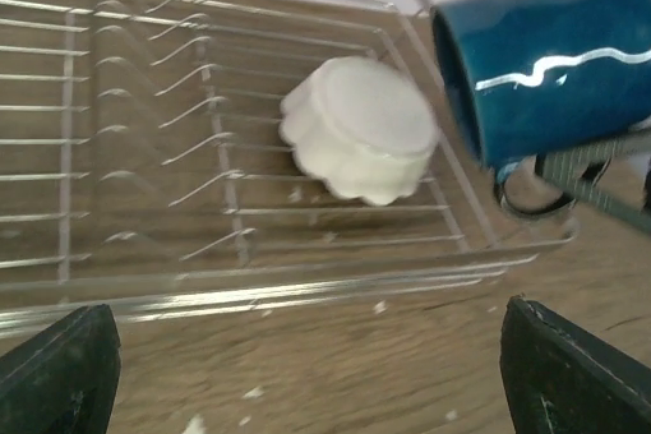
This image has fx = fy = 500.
On which side should I place a label so it stays clear of the mug, right or left?
Answer: left
Ignoring the half of the frame that the mug is in, which half remains to look at, left or right?
Answer: left
